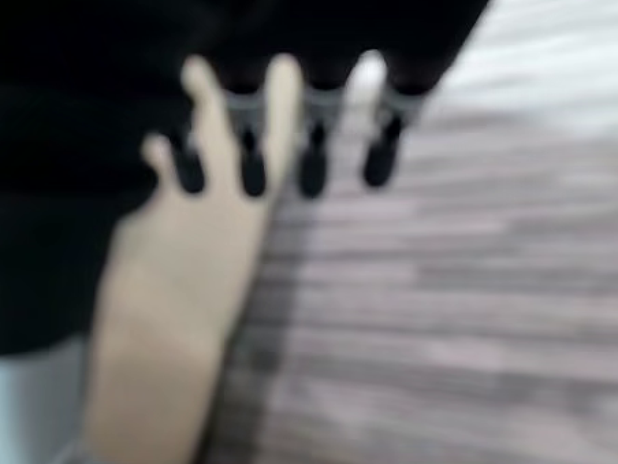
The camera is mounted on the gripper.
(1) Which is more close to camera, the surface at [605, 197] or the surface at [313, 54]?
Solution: The surface at [313, 54].
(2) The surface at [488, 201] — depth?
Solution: ~64.5 cm.
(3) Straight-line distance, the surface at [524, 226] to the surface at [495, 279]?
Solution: ~9.0 cm.
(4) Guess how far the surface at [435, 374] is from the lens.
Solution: ~52.1 cm.
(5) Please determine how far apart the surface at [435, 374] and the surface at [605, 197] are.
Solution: ~31.5 cm.
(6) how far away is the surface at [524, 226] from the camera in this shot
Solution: ~59.7 cm.
